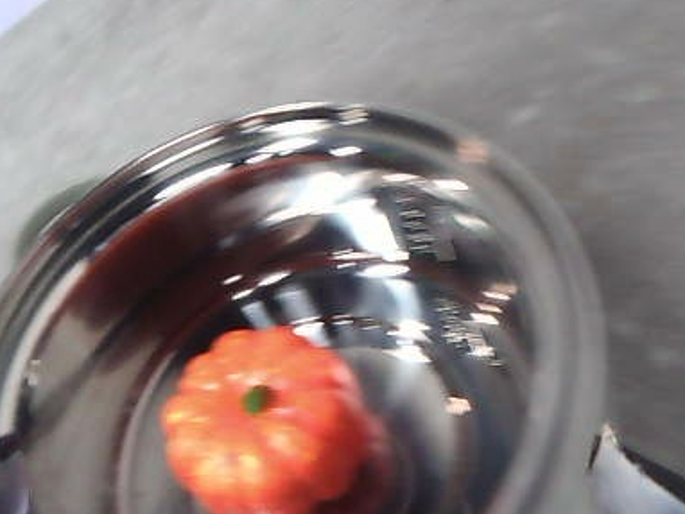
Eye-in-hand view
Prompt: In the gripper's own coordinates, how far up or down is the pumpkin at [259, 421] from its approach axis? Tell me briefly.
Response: Go 3 inches down.

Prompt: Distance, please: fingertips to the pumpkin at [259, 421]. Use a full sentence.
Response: From the end effector fingertips to the pumpkin at [259, 421] it is 7 inches.

